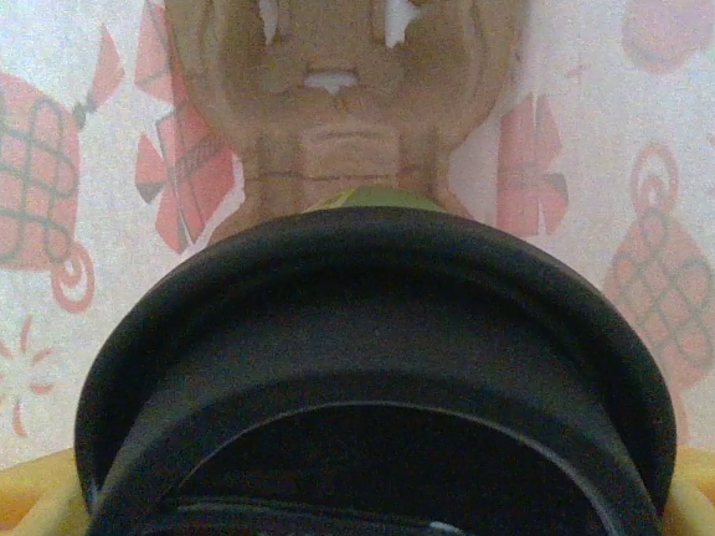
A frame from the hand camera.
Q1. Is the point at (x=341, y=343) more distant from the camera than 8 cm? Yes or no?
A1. no

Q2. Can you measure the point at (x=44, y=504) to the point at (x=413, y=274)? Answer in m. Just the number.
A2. 0.058

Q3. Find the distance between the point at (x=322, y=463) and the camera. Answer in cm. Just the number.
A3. 5.6

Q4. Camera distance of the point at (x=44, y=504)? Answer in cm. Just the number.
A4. 6.5

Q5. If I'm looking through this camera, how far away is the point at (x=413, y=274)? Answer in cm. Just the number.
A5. 6.1

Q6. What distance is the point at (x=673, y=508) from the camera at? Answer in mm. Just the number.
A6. 62

